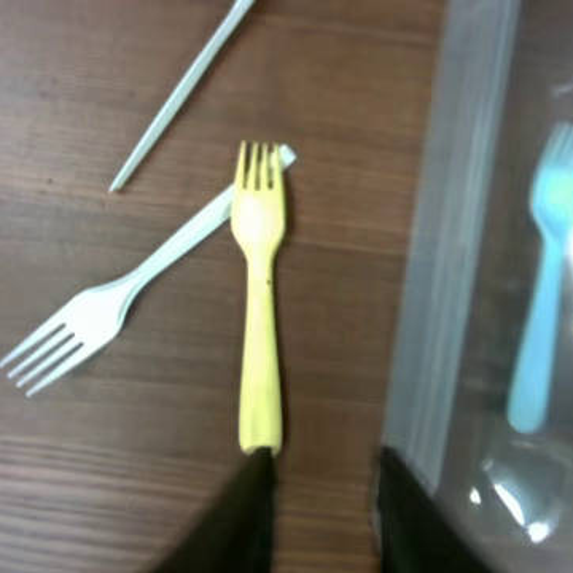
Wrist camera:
Measuring horizontal pixel position from the image's left edge, is the yellow plastic fork @ column 257, row 212 nearer to that edge than the light-blue plastic utensil @ column 561, row 172?
yes

To centre the light-blue plastic utensil @ column 561, row 172 in the next shot, should the wrist yaw right or left?
right

Along the camera's left-right direction, which way would the yellow plastic fork @ column 257, row 212 have to move to get farther from the white fork @ column 80, row 328: left or right?
right

Is the gripper's left side, from the camera's view, the side facing the white fork @ column 80, row 328?
yes

Would a line sliding down from the top of the photo reach the yellow plastic fork @ column 257, row 212 before the white fork @ column 80, row 328?
yes

